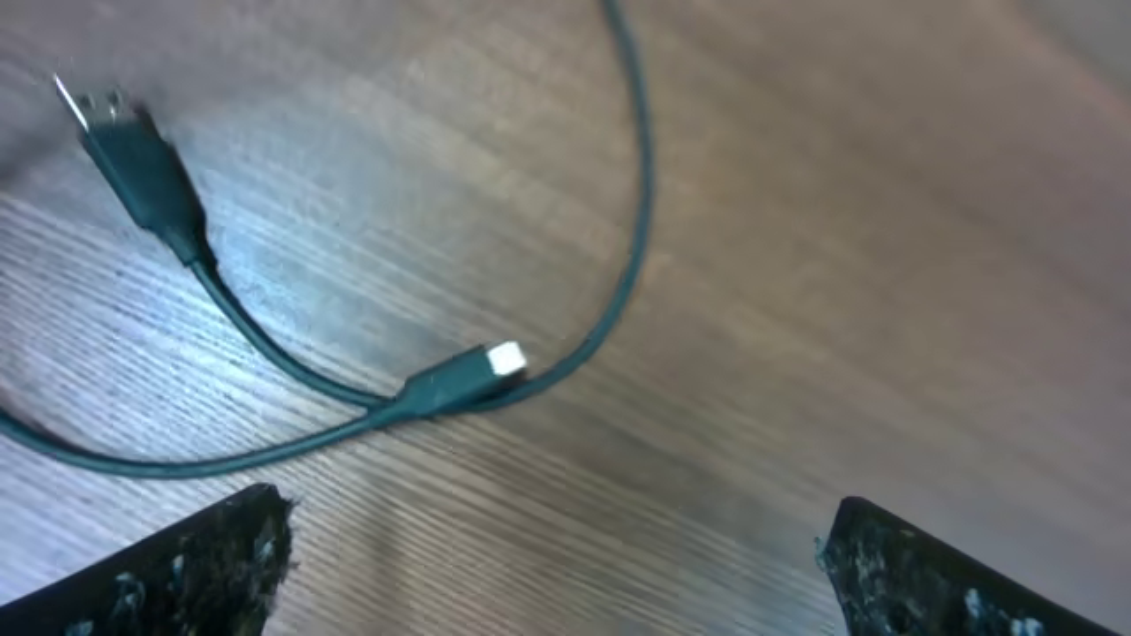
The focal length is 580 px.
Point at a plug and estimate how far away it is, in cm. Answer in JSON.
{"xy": [135, 158], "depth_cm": 14.3}
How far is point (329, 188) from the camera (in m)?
0.164
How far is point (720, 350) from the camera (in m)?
0.186
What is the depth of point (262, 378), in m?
0.151
